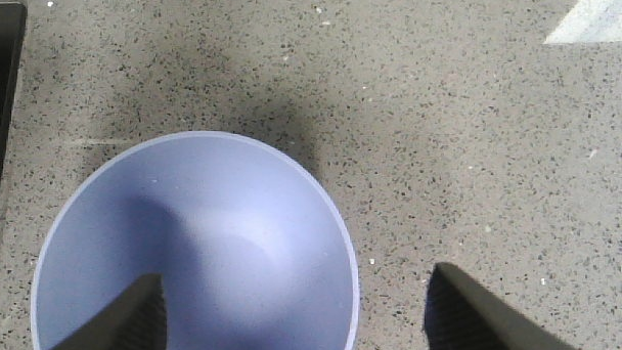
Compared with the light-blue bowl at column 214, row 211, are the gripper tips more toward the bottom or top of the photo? bottom
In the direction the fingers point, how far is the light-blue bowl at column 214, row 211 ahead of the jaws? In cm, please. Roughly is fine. 17
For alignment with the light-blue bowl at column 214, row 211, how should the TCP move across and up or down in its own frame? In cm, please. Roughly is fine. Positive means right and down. (-5, 6)
